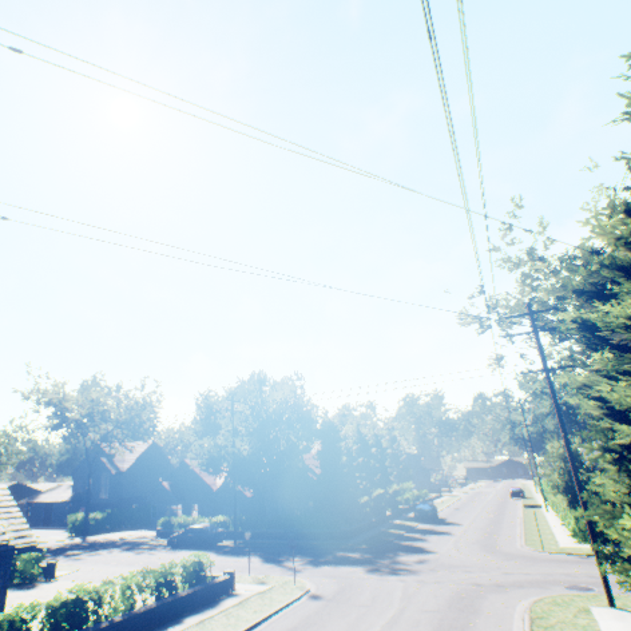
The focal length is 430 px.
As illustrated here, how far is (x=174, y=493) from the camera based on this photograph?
50.7m

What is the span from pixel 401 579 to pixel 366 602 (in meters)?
4.18

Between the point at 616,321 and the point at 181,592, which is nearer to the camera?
the point at 616,321

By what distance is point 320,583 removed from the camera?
2110 centimetres

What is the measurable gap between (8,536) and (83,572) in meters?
14.3

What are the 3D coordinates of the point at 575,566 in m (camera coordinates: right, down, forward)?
(12.93, 12.76, 23.04)

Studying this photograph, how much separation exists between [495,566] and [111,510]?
4530 cm

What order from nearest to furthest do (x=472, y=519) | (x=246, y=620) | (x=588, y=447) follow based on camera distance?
(x=588, y=447) → (x=246, y=620) → (x=472, y=519)

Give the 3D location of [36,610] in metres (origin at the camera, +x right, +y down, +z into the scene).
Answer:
(-8.59, 9.05, 12.18)

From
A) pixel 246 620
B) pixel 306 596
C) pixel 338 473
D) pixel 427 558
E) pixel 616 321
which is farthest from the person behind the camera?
pixel 338 473

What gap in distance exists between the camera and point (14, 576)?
2298 centimetres

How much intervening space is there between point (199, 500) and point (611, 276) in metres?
51.0

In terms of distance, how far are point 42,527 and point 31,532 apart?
5639 centimetres

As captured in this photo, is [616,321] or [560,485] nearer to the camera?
[616,321]

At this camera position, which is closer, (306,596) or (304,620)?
(304,620)

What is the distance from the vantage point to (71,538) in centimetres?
4294

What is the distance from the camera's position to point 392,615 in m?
16.2

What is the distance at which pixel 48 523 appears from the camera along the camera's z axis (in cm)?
5930

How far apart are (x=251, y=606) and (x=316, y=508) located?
2014 centimetres

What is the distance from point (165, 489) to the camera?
170 ft

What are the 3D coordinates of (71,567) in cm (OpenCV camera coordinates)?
(-1652, 1700, 2701)

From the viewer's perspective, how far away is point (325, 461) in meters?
38.4

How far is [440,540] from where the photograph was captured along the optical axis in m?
32.4
